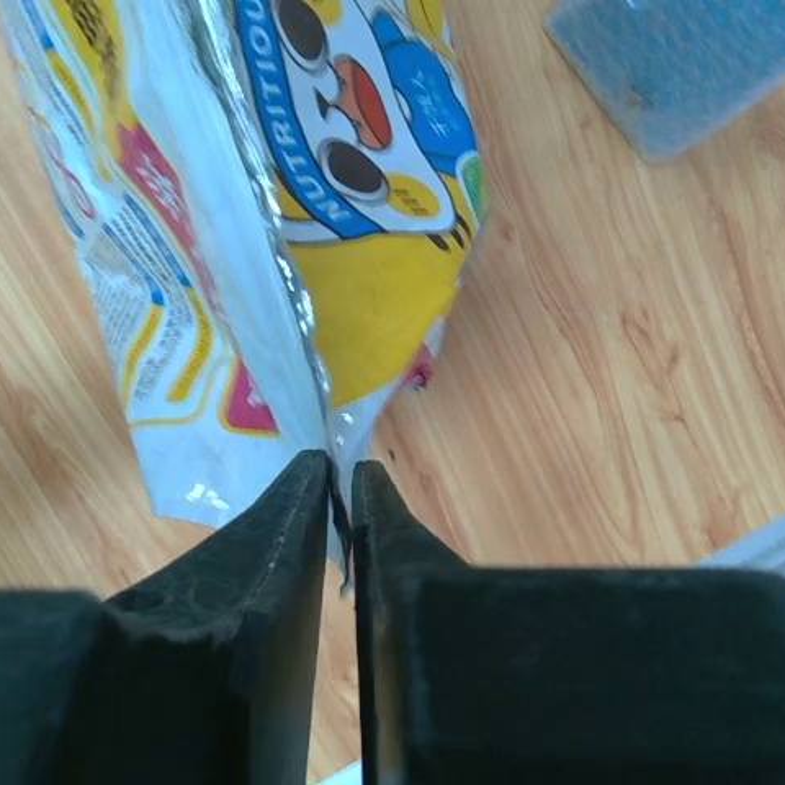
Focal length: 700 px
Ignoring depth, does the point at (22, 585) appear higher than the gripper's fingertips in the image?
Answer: no
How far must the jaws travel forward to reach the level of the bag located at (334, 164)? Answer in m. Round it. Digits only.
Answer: 0.11
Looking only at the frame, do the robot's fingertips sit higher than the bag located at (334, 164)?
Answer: no
